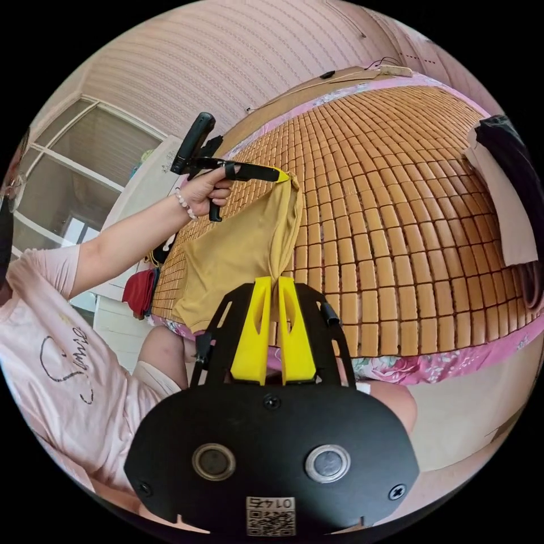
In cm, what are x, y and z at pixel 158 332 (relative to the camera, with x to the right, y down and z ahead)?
(-48.6, 23.7, 56.1)

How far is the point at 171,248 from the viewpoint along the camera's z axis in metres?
0.814

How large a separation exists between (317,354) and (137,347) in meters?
1.749

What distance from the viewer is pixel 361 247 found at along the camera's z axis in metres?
0.205

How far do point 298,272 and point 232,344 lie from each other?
7.90 inches

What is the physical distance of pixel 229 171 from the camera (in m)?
0.220

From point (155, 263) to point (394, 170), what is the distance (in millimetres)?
1098

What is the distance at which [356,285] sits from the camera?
19.7cm

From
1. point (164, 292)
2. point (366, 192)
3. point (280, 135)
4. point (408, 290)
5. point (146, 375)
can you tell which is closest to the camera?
point (408, 290)

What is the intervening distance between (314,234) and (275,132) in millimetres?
627

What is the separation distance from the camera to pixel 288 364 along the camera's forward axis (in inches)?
2.42

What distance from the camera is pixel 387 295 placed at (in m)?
0.168

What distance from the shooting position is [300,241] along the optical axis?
0.892 ft

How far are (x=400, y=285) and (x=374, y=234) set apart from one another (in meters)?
0.080

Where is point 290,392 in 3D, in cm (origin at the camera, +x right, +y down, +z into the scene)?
(0.6, 4.0, 4.7)

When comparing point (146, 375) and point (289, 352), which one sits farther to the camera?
point (146, 375)

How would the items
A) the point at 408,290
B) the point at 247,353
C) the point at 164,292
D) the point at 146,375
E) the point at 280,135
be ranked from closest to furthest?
the point at 247,353, the point at 408,290, the point at 146,375, the point at 280,135, the point at 164,292

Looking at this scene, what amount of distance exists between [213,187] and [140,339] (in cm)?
161.3

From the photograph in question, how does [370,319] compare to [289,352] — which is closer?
[289,352]

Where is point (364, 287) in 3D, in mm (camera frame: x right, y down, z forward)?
(121, 14, 189)

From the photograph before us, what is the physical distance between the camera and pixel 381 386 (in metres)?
0.147

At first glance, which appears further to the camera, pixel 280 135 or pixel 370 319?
pixel 280 135

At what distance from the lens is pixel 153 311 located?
73.1 cm
